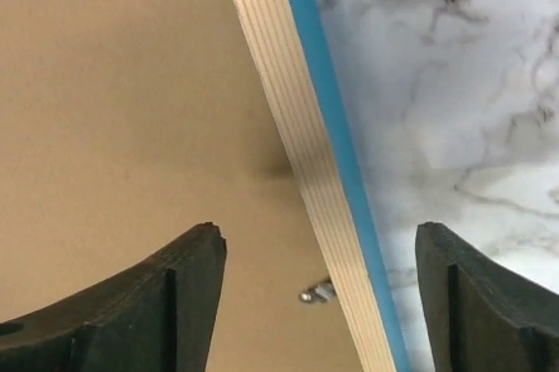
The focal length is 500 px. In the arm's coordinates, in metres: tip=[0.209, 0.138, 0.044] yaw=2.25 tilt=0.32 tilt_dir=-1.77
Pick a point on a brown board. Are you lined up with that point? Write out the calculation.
Brown board: at (102, 120)
Where the gripper would land: (330, 204)
Error right in the image ≈ -0.082 m
Error up in the image ≈ 0.019 m
Image right, in the arm's axes = (cos(yaw), sin(yaw)) = (cos(2.25), sin(2.25)) = (-0.628, 0.778)
Image up, in the arm's axes = (-sin(yaw), cos(yaw)) = (-0.778, -0.628)
Move = error right × image right + error up × image up = -0.082 × (-0.628, 0.778) + 0.019 × (-0.778, -0.628) = (0.037, -0.076) m
Target = tip + move = (0.209, 0.138) + (0.037, -0.076) = (0.246, 0.062) m
Length of the move = √(0.037² + (-0.076)²) = 0.085 m
Lined up (within 0.02 m)? 0.085 ≥ 0.02, so no
